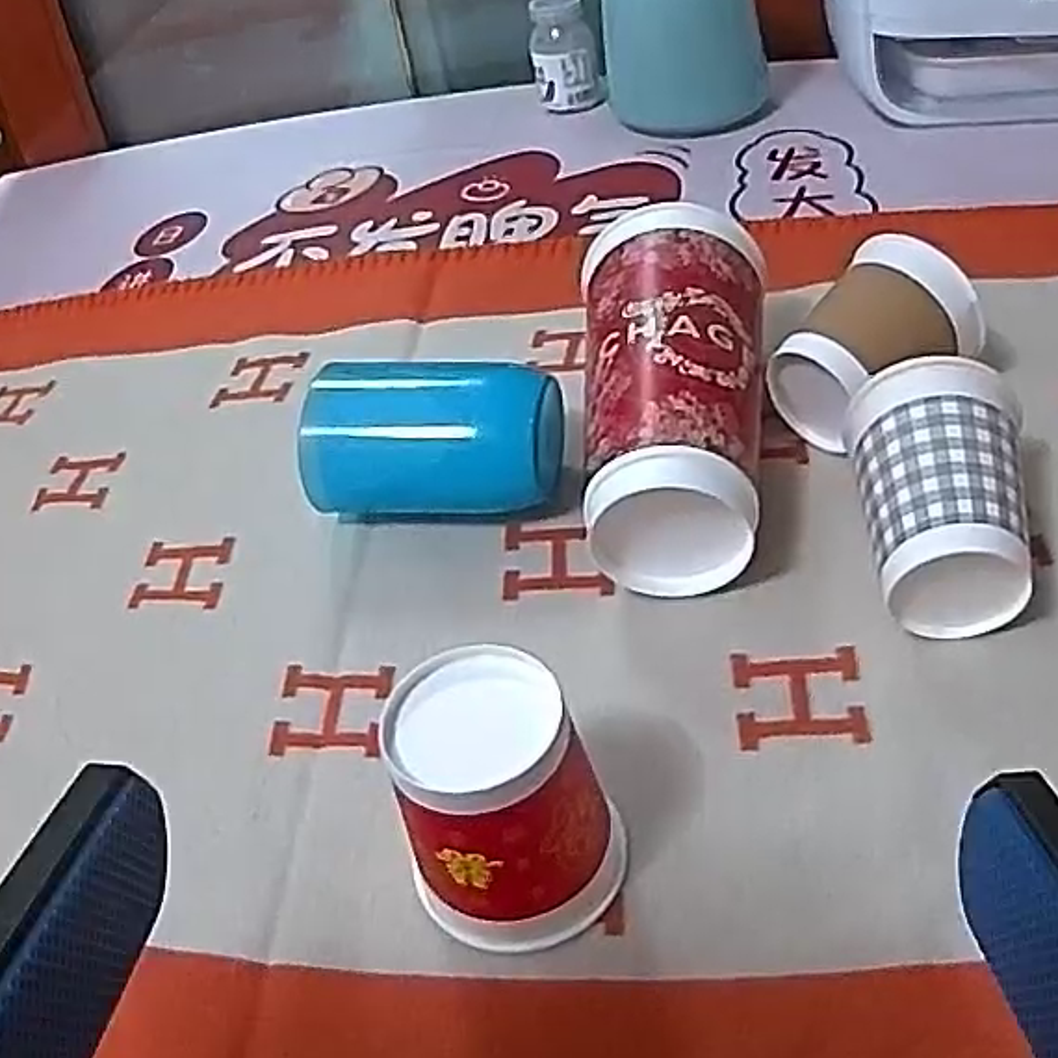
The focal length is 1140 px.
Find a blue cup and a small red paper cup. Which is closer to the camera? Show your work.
Blue cup: at (435, 437), depth: about 46.9 cm
Small red paper cup: at (505, 799), depth: about 30.4 cm
Comparison: 30.4 < 46.9
Answer: small red paper cup
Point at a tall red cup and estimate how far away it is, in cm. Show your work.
Pixel: (672, 396)
Edges: (585, 400), (765, 400)
Span in pixels = 765 - 585 = 180 px
Real span: about 7.2 cm
Distance from the camera = focal length * real span / span in pixels = 1140 * 7.2 / 180 = 45.6 cm
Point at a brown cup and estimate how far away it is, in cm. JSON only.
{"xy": [877, 338], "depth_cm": 46.8}
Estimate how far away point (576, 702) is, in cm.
41.7
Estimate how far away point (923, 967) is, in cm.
31.3
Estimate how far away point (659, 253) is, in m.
0.491
